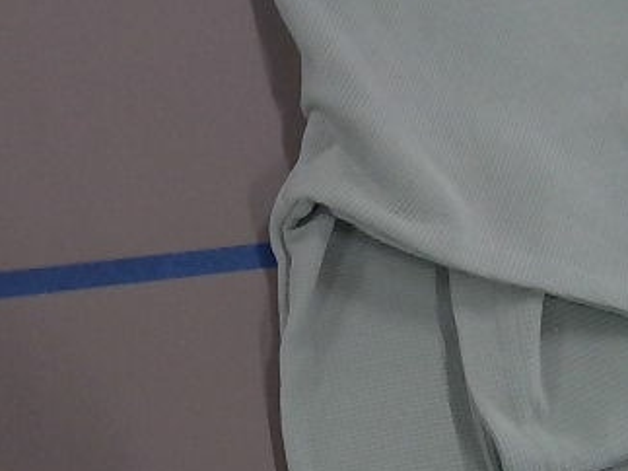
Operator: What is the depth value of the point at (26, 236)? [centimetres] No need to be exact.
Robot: It's roughly 33cm from the lens.
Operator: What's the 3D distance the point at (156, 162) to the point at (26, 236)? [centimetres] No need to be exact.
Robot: Just about 5cm.
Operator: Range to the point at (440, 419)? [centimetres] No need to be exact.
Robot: Depth: 32cm.
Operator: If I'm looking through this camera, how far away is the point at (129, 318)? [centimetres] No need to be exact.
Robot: Its depth is about 32cm.
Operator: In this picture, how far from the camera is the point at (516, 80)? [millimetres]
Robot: 371mm or so.
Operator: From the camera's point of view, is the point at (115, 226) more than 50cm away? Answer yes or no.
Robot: no
